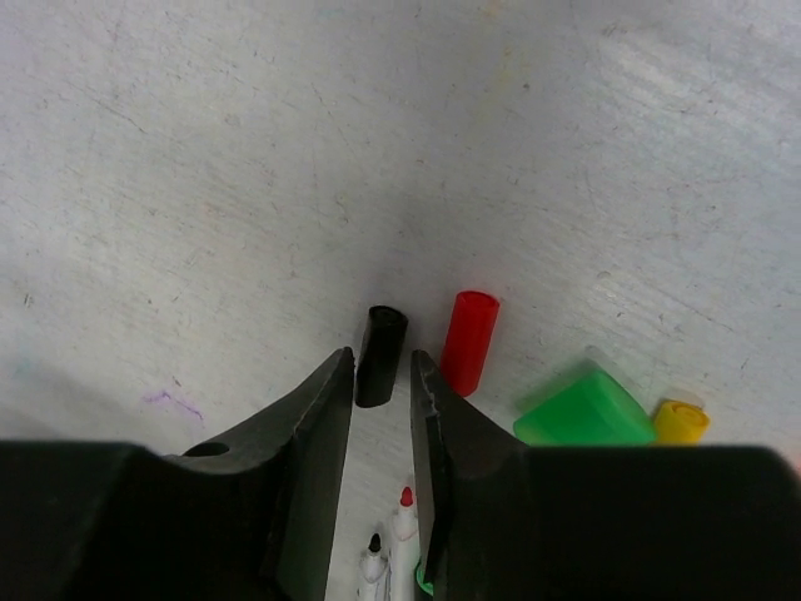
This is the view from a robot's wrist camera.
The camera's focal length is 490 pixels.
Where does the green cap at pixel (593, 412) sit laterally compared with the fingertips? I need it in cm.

5.9 right

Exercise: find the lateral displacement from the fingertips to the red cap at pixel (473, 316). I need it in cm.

2.6 right

